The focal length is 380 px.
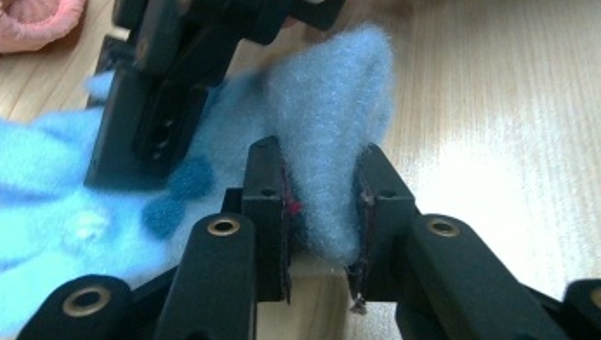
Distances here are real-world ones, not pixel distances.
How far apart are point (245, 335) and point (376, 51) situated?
75 millimetres

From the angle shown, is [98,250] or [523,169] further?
[523,169]

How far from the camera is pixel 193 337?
48mm

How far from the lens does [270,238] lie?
7.5cm

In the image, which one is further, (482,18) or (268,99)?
(482,18)

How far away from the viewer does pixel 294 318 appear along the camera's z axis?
0.352 feet

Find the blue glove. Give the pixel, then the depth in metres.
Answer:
[329,96], 0.090 metres

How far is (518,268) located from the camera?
4.40 inches

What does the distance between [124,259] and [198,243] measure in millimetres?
40

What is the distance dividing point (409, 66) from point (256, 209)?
0.103m

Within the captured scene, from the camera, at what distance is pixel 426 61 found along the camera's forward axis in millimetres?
150

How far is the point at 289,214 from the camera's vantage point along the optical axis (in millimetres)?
85

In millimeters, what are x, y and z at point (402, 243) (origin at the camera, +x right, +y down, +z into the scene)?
(20, 15, 77)

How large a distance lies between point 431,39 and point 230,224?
0.126 meters

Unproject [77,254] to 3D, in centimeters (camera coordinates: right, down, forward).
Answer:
(-6.1, 2.3, 9.8)

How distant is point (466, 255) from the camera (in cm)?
6.5

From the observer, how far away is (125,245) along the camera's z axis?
9.9 centimetres

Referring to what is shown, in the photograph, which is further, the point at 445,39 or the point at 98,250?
the point at 445,39
